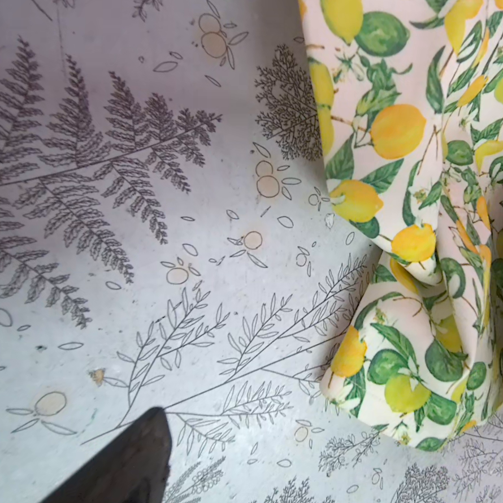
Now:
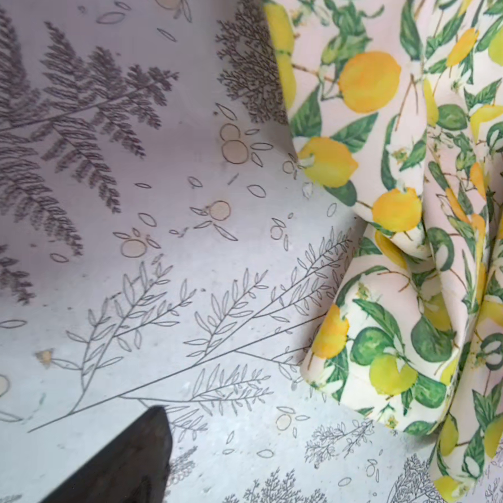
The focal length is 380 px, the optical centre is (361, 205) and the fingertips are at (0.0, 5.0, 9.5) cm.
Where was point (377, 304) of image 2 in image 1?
[393, 328]
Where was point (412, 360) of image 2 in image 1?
[425, 380]
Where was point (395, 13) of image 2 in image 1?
[422, 70]
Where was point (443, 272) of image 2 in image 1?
[456, 299]
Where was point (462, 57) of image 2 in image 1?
[471, 98]
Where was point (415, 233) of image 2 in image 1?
[429, 263]
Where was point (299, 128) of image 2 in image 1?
[334, 171]
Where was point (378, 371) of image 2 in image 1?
[392, 390]
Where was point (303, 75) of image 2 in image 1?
[340, 125]
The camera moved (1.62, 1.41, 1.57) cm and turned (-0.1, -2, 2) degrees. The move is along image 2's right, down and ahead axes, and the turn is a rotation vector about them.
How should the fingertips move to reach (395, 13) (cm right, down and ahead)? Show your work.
Same point in image 1: (422, 70)
Lens distortion: small
Corrected for the turn = (422, 70) rotated by (0.1, 2, -2) degrees = (431, 66)
Shift in y = 66 - 13 = 53 px
Pixels from centre = 66 - 205 = -139 px
Depth = (focal length * move down - pixels from centre * move ahead) / shift = (380 * 1.41 - (-139) * 1.57) / 53 = (535.8 - (-218.23)) / 53 = 754.03 / 53 = 14.2 cm
Right of the camera: about 1.3 cm
Down from the camera: about -6.7 cm
From the fingertips = (right, down, depth) - fingertips = (1.3, -6.7, 14.2) - (0.0, 5.0, 9.5) = (1.3, -11.7, 4.7) cm
Would closing now pinch that exact spot? no
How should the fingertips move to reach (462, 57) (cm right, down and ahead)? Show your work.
Same point in image 1: (471, 98)
Lens distortion: small
Corrected for the turn = (471, 98) rotated by (0.1, 2, -2) degrees = (482, 92)
Shift in y = 92 - 57 = 35 px
Pixels from centre = 92 - 205 = -113 px
Depth = (focal length * move down - pixels from centre * move ahead) / shift = (380 * 1.41 - (-113) * 1.57) / 35 = (535.8 - (-177.41)) / 35 = 713.21 / 35 = 20.4 cm
Right of the camera: about 5.4 cm
Down from the camera: about -7.4 cm
From the fingertips = (right, down, depth) - fingertips = (5.4, -7.4, 20.4) - (0.0, 5.0, 9.5) = (5.4, -12.4, 10.9) cm
Would closing now pinch that exact spot? no
